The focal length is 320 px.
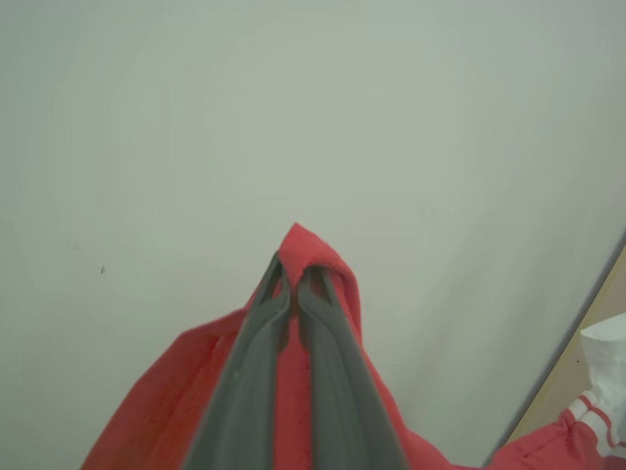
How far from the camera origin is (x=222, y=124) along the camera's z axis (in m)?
0.350

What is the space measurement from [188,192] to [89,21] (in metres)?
0.187

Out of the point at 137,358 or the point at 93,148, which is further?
the point at 137,358

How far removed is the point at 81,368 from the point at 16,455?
127mm

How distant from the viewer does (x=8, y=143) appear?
0.264 m

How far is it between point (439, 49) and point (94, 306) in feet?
1.954

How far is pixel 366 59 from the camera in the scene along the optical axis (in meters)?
0.440

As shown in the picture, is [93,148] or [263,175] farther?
[263,175]

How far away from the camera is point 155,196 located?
0.342 m

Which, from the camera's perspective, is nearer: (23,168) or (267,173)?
(23,168)

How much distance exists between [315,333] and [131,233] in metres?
0.337

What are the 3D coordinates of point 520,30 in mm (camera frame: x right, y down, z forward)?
(355, -351, 561)

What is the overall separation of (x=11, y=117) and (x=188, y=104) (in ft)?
0.535

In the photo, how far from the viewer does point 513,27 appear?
1.821 ft

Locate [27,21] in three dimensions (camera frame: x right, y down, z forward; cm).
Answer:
(-27.0, -20.4, 27.2)

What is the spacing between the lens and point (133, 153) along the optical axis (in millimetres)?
311

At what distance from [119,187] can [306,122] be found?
0.237m

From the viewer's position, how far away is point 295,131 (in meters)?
0.409

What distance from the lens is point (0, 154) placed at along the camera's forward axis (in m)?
0.261

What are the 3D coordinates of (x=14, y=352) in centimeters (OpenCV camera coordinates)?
(-31.2, 12.2, 28.9)

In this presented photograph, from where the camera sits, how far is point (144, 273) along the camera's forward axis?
0.357 m
